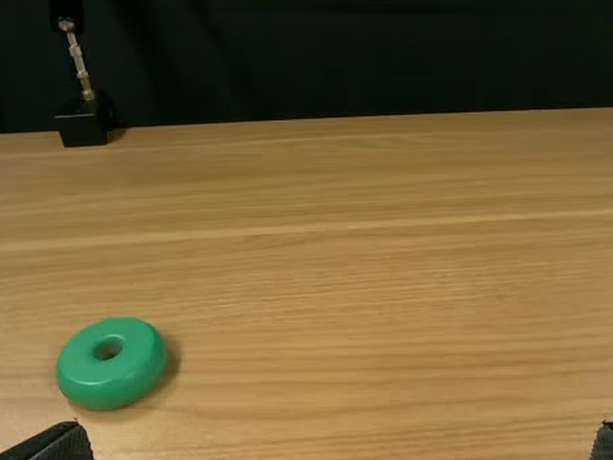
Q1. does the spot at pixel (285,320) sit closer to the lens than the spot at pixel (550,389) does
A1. no

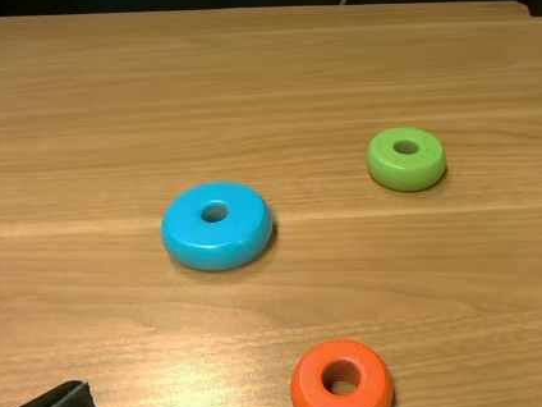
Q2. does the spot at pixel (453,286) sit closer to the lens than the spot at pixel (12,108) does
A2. yes

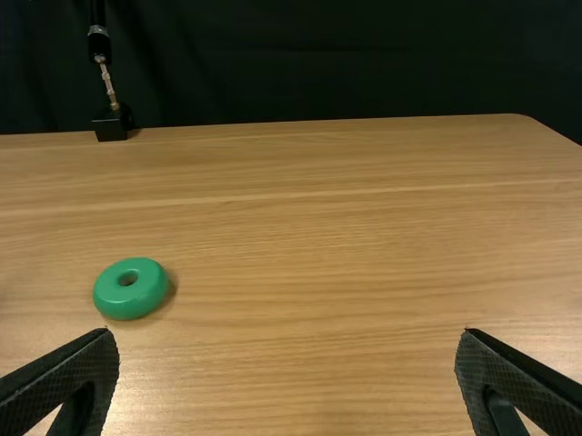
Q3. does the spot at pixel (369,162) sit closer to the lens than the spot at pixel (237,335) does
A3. no

